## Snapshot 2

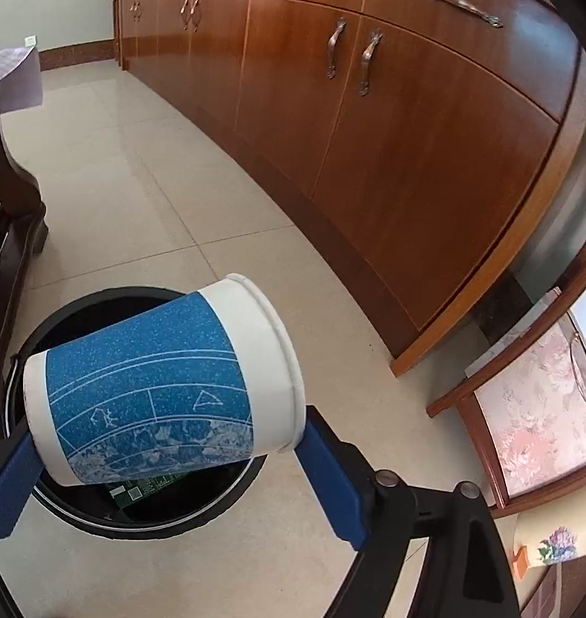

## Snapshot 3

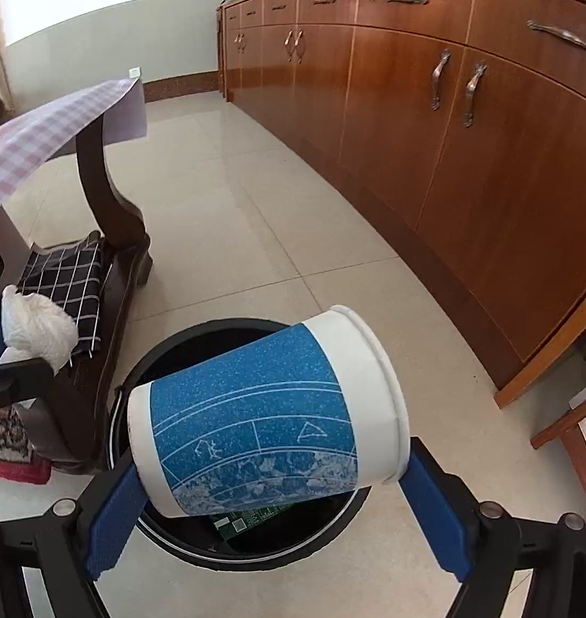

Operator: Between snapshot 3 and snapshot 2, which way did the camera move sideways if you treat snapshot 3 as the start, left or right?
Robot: right
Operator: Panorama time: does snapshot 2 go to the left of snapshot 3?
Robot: no
